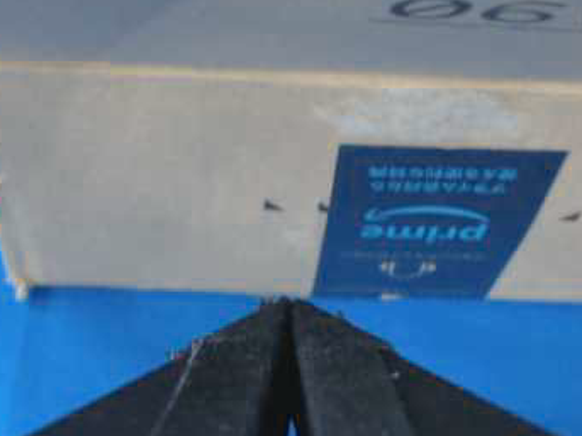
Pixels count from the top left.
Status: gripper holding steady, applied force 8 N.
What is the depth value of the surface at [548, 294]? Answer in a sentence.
The picture puts the surface at [548, 294] at a depth of 12.2 inches.
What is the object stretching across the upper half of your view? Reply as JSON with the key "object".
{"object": "cardboard box"}
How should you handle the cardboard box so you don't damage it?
Grip gently, without crushing the sides.
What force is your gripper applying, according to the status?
8 N
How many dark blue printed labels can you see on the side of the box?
There is one dark blue printed label.
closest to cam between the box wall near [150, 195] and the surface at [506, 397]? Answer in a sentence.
Weighing the box wall near [150, 195] against the surface at [506, 397] for camera distance, the nearer is the box wall near [150, 195].
